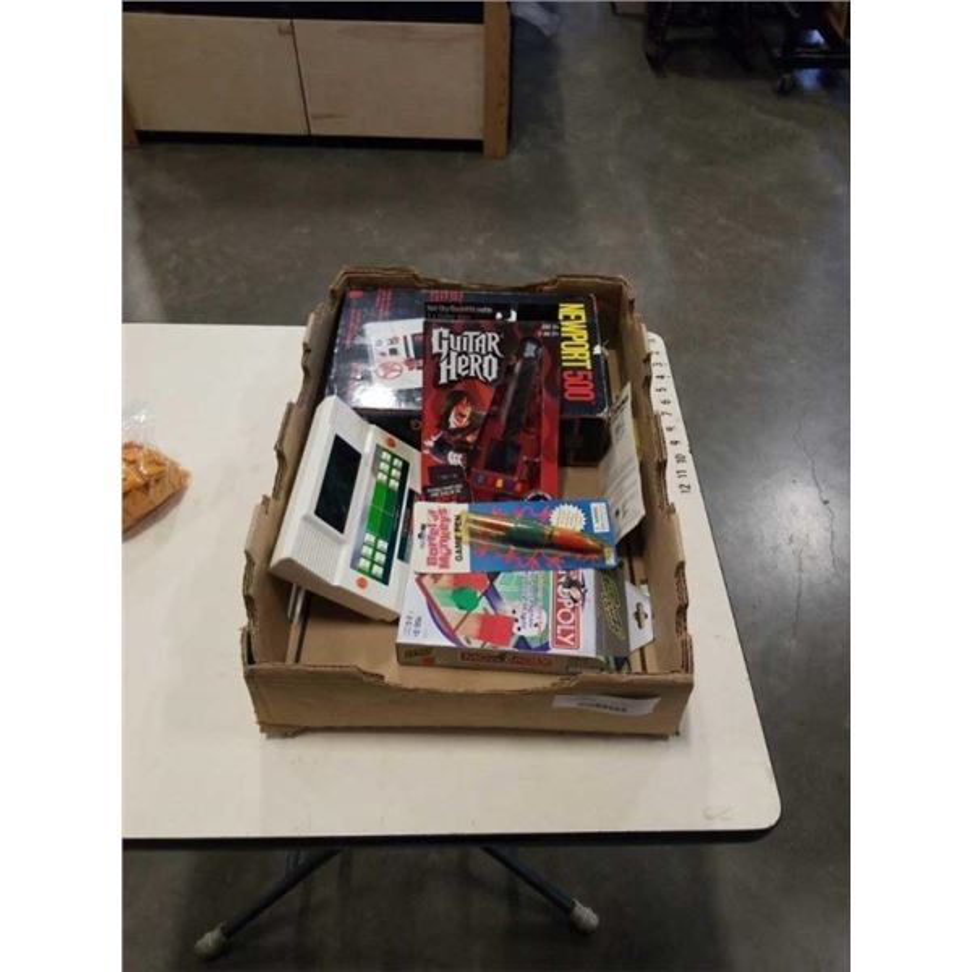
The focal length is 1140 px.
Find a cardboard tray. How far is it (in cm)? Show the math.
Location: (365, 647)
Edges: (248, 679), (666, 494)
Size in pixels = √((666 - 248)² + (679 - 494)²) = 457 px
Actual size ≈ 39.7 cm
Distance from the camera = focal length × actual size / size in pixels = 1140 × 39.7 / 457 = 99.0 cm
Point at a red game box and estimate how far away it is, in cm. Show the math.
Location: (490, 410)
Edges: (485, 499), (494, 321)
Size in pixels = √((494 - 485)² + (499 - 321)²) = 178 px
Actual size ≈ 18.1 cm
Distance from the camera = focal length × actual size / size in pixels = 1140 × 18.1 / 178 = 115.9 cm
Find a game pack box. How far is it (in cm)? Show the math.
Location: (400, 357)
Edges: (336, 344), (605, 373)
Size in pixels = √((605 - 336)² + (373 - 344)²) = 271 px
Actual size ≈ 28.3 cm
Distance from the camera = focal length × actual size / size in pixels = 1140 × 28.3 / 271 = 119.0 cm
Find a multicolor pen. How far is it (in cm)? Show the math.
Location: (530, 535)
Edges: (462, 524), (609, 549)
Size in pixels = √((609 - 462)² + (549 - 524)²) = 149 px
Actual size ≈ 14.2 cm
Distance from the camera = focal length × actual size / size in pixels = 1140 × 14.2 / 149 = 108.6 cm
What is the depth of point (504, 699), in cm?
96.0
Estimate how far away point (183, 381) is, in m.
1.282
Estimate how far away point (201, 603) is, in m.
1.098
